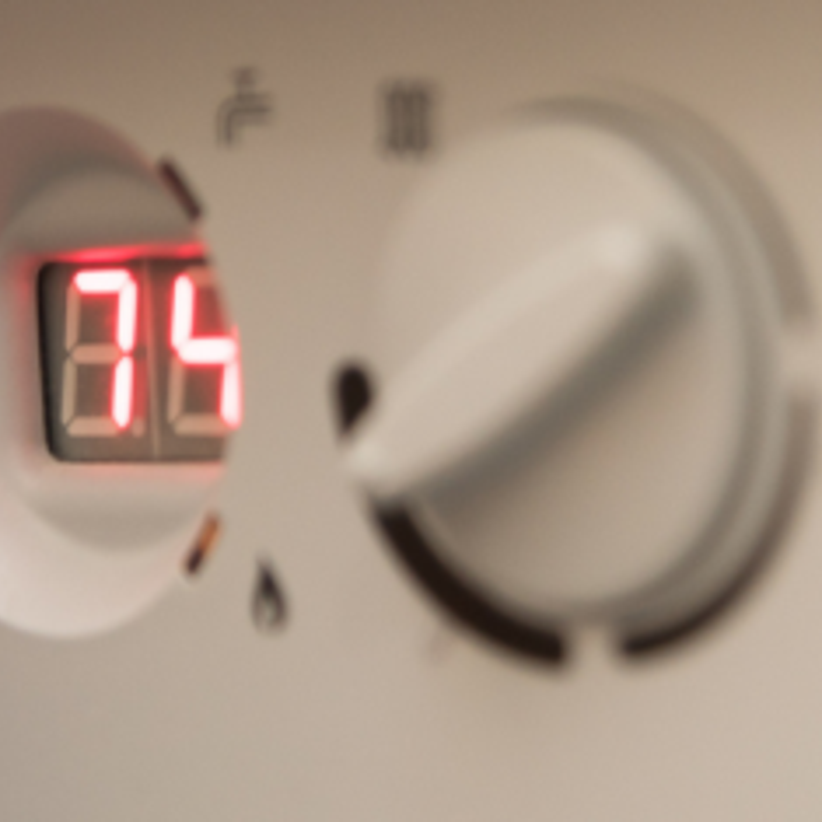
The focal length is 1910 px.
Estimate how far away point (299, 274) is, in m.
0.152
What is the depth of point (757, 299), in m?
0.131
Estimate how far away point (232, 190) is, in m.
0.155
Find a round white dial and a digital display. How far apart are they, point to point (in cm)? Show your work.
Round white dial: pixel (578, 369), depth ≈ 13.1 cm
Digital display: pixel (138, 362), depth ≈ 18.2 cm
Difference in the image plane ≈ 3.4 cm
Depth difference = 18.2 − 13.1 = 5.1 cm
Straight-line distance = √(difference in the image plane² + depth difference²) = √(3.4² + 5.1²) = 6.1 cm
